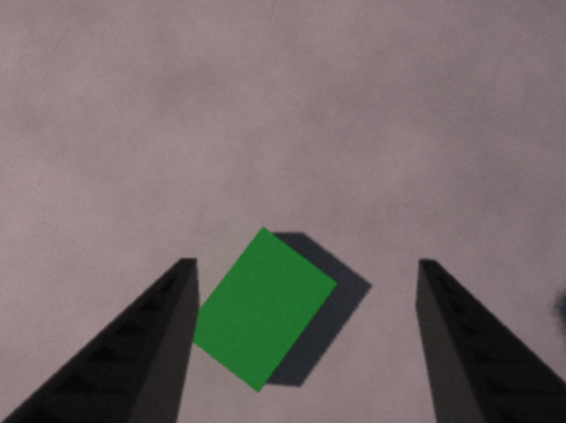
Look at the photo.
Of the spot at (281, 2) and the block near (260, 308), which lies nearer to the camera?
block near (260, 308)
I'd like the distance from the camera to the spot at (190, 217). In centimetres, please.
42.7
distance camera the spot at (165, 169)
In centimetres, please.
43.0
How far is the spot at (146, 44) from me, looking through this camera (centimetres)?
43.8
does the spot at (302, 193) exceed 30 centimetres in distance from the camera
yes
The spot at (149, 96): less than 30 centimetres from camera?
no
